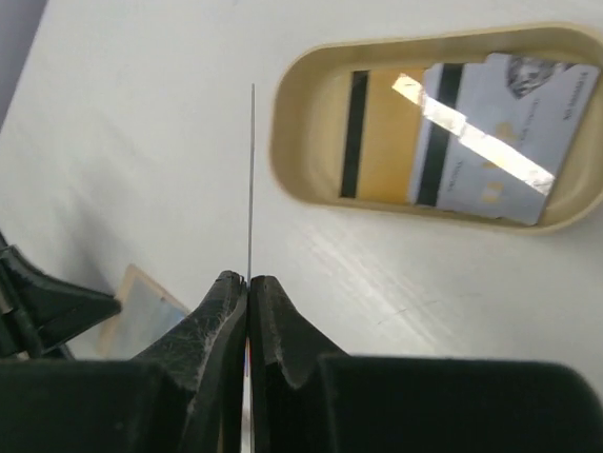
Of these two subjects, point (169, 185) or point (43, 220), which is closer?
point (169, 185)

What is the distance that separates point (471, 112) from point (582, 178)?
0.217 feet

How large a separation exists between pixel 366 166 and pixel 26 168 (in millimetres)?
450

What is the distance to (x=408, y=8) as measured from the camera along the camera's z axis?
297 millimetres

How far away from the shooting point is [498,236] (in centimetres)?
27.7

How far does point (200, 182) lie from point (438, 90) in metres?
0.208

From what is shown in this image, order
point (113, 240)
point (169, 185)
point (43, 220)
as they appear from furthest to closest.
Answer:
point (43, 220) → point (113, 240) → point (169, 185)

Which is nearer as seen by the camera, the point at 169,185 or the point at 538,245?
the point at 538,245

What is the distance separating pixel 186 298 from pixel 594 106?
1.063 ft

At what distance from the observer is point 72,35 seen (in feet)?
1.569

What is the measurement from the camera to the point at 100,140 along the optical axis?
45.8 centimetres

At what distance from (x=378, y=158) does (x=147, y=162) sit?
9.12 inches

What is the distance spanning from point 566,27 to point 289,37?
18.6 centimetres

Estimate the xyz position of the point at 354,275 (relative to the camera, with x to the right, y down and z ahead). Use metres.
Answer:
(0.036, 0.034, 0.323)

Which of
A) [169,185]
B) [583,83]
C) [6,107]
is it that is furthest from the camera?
[6,107]

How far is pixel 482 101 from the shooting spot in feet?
0.876

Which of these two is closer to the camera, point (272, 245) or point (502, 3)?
point (502, 3)

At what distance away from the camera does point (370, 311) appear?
0.318 metres

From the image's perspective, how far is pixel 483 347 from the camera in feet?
0.931

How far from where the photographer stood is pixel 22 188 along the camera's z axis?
53.9 centimetres

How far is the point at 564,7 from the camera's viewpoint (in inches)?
10.10

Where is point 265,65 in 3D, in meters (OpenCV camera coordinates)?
(-0.029, -0.126, 0.353)

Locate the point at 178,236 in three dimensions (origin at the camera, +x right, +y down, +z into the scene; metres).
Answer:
(-0.113, 0.009, 0.406)
